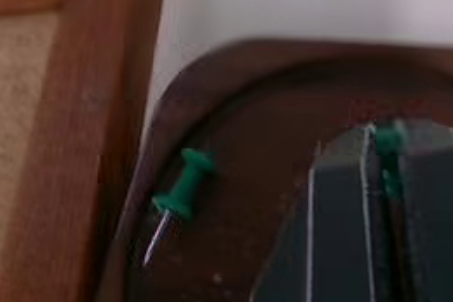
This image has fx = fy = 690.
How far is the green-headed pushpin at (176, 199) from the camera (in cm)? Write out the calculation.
Physical size ≈ 2.1 cm
Endpoints: (144, 254), (205, 154)
Size in pixels = √((205 - 144)² + (254 - 154)²) = 117 px
Distance from the camera = focal length × physical size / size in pixels = 690 × 2.1 / 117 = 12.4 cm
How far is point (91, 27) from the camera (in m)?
0.14
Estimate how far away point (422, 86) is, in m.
0.13
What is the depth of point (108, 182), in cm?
13.1
